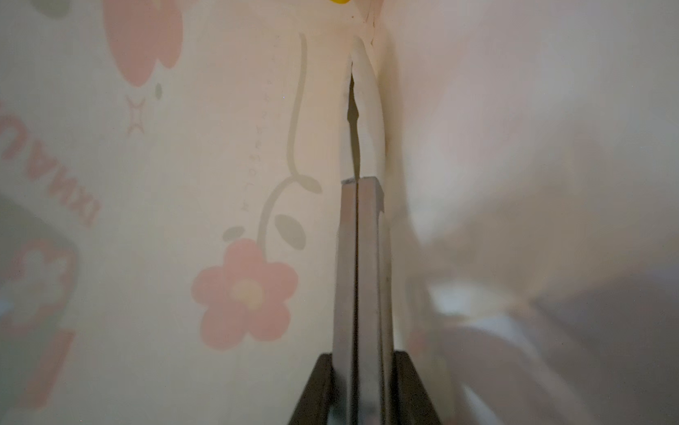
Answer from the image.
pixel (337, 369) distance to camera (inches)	3.1
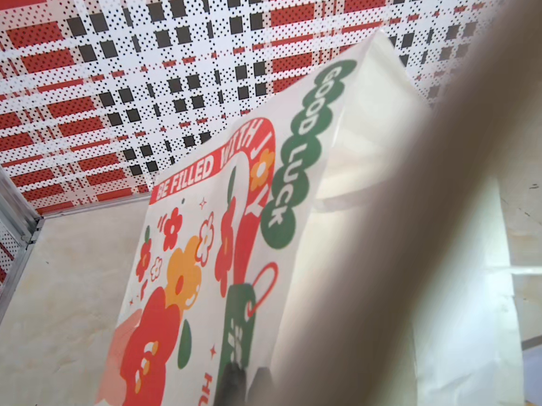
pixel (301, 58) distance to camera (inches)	20.8
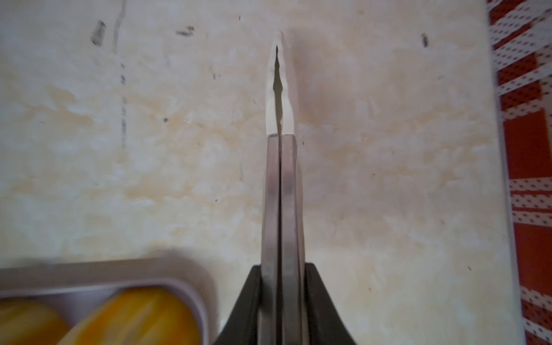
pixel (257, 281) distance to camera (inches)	3.1
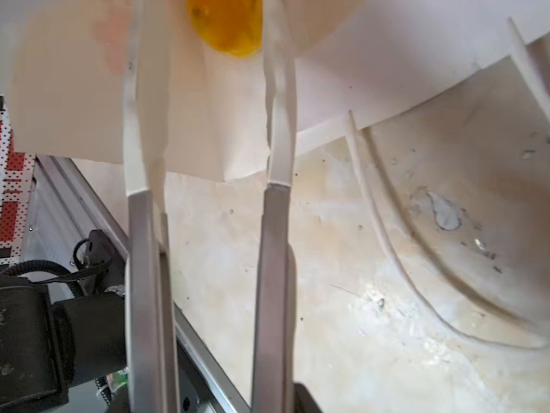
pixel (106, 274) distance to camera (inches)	12.5
